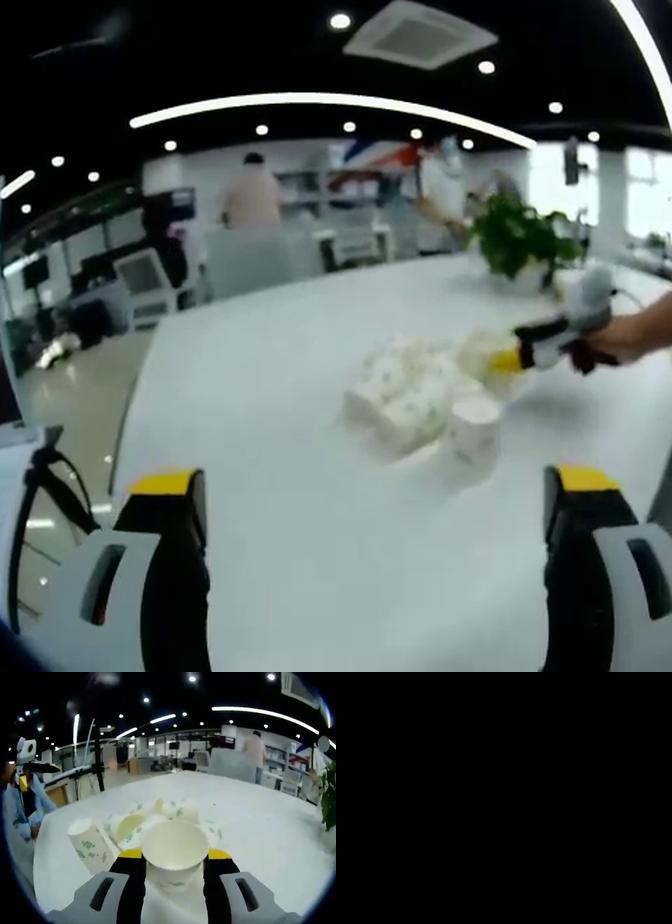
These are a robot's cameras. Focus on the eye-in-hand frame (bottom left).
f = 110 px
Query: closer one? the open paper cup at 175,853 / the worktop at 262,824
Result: the open paper cup
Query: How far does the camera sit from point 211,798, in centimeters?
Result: 43.5 centimeters
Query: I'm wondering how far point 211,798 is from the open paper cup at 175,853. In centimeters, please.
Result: 38.1 centimeters
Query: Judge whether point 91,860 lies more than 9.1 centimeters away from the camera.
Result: yes
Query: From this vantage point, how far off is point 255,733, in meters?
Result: 1.530 meters
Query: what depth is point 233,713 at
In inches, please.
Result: 114.4 inches
